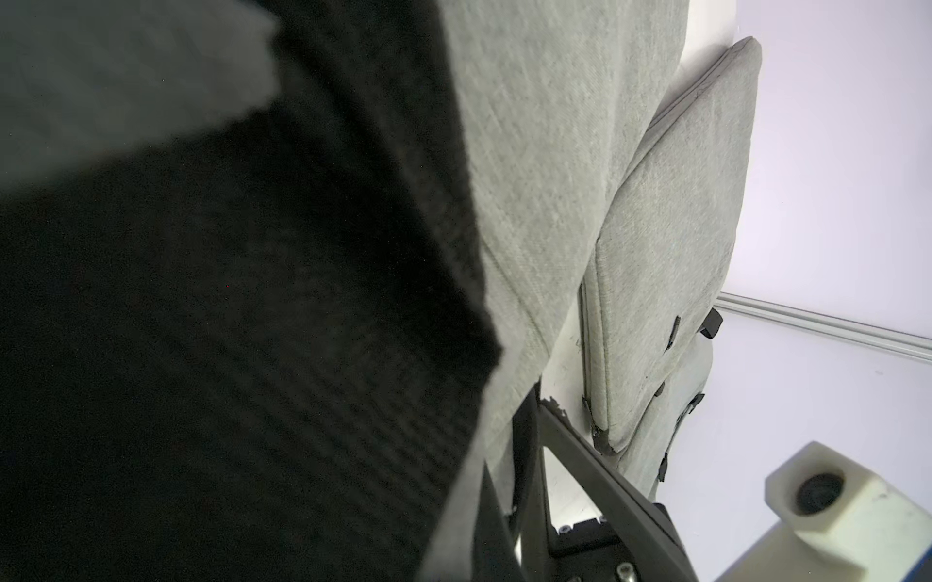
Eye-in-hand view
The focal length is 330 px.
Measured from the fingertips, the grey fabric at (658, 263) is 265 millimeters away.
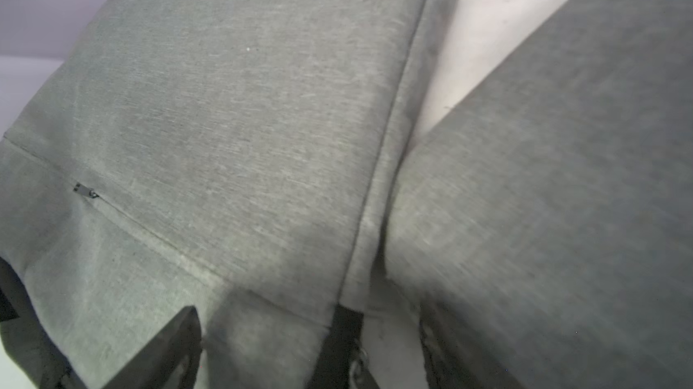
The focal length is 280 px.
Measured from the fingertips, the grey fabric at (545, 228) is 79 millimeters away.
